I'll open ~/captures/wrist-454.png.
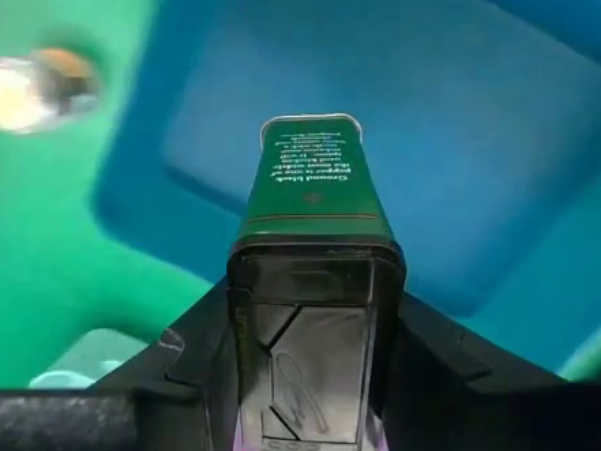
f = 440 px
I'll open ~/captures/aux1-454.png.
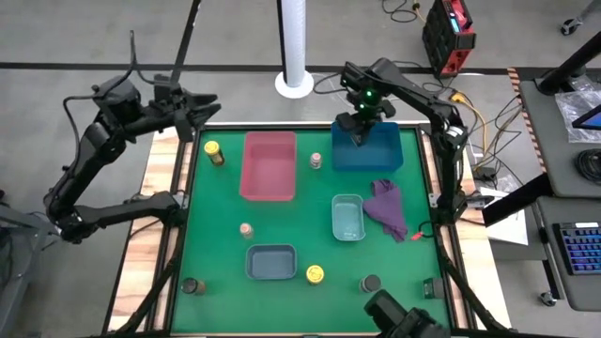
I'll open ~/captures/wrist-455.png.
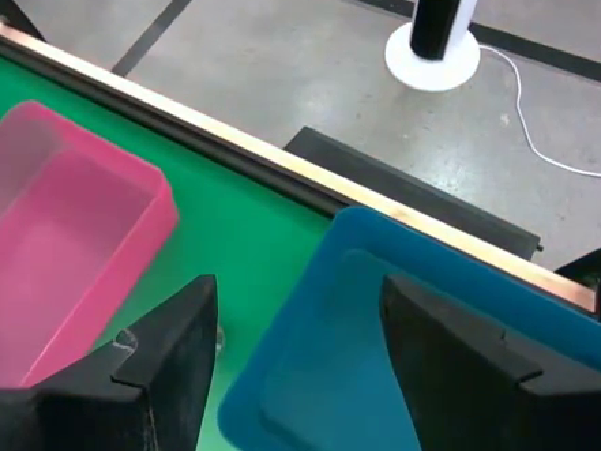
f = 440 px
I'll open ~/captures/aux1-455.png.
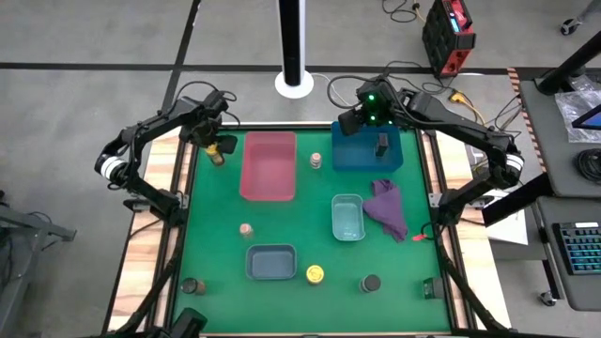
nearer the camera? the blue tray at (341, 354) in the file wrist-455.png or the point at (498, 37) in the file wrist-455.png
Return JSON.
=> {"answer": "blue tray at (341, 354) in the file wrist-455.png"}
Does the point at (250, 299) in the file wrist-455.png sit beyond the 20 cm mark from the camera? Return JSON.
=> {"answer": true}
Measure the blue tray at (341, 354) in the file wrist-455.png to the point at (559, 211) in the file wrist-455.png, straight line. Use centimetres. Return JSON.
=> {"answer_cm": 118.2}
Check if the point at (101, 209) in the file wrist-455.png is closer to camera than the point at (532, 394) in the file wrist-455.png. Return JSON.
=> {"answer": false}
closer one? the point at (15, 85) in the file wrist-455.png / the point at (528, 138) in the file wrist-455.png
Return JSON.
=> {"answer": "point at (15, 85) in the file wrist-455.png"}
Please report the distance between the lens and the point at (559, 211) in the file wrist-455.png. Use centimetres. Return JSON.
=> {"answer_cm": 130.4}
